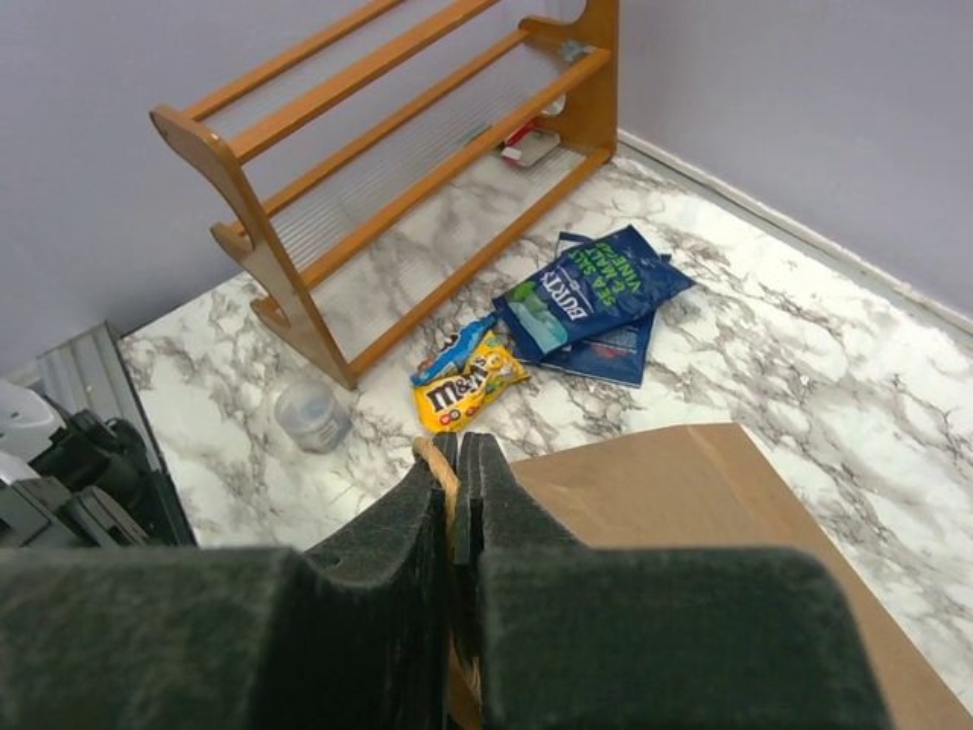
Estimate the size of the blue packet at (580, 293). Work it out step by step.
Actual size ≈ 17.8 cm
Endpoints: (507, 324), (661, 260)
Size in pixels = √((661 - 507)² + (324 - 260)²) = 167 px
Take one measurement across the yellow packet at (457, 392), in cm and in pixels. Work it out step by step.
Actual size ≈ 11.1 cm
Endpoints: (422, 420), (510, 352)
Size in pixels = √((510 - 422)² + (420 - 352)²) = 111 px
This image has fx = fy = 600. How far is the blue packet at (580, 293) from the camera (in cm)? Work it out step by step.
Depth = focal length × actual size / size in pixels = 600 × 17.8 / 167 = 64.0 cm
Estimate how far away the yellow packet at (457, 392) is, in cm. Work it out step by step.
Depth = focal length × actual size / size in pixels = 600 × 11.1 / 111 = 60.0 cm
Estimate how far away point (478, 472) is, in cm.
11.2
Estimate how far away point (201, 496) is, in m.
0.60
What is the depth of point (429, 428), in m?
0.59
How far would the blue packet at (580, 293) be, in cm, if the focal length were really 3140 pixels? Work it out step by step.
Depth = focal length × actual size / size in pixels = 3140 × 17.8 / 167 = 334.7 cm
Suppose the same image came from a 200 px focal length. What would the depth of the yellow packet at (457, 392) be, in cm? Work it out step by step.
Depth = focal length × actual size / size in pixels = 200 × 11.1 / 111 = 20.0 cm
